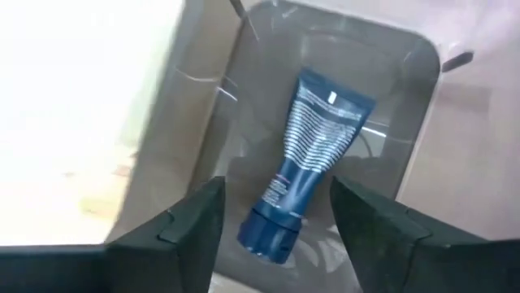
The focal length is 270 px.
Measured from the fingertips, the blue tube at pixel 308,163 is 4cm away.
